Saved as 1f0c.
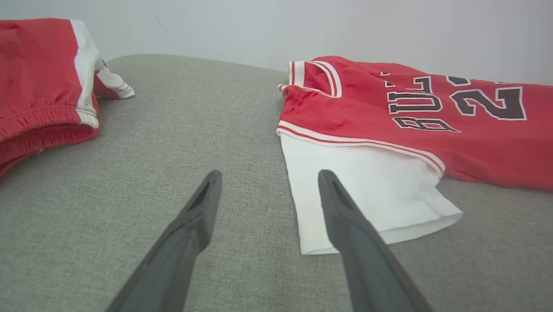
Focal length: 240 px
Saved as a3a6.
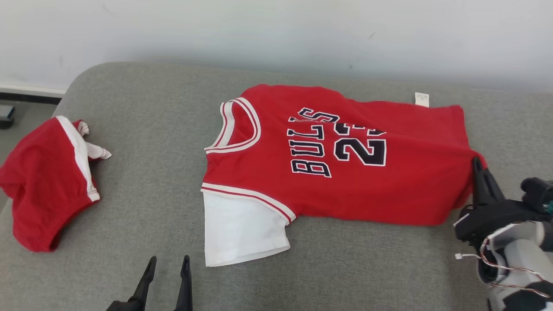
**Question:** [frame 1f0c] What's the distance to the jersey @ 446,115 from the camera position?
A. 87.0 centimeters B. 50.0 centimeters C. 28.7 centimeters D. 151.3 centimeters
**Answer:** C. 28.7 centimeters

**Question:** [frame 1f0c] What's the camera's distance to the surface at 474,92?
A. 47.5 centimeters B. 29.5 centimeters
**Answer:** B. 29.5 centimeters

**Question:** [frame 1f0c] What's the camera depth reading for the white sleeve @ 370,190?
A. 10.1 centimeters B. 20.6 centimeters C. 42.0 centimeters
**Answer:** B. 20.6 centimeters

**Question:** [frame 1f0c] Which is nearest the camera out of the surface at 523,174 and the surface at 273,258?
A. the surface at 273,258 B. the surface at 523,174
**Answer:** A. the surface at 273,258

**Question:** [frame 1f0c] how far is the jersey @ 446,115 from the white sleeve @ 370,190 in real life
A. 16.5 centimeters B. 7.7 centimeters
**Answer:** A. 16.5 centimeters

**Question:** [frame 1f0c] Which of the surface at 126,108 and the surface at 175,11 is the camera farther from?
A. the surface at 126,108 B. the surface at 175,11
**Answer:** B. the surface at 175,11

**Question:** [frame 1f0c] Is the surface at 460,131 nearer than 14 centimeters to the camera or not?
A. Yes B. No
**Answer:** B. No

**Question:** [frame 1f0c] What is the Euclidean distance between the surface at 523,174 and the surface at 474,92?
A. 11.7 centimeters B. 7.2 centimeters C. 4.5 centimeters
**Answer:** A. 11.7 centimeters

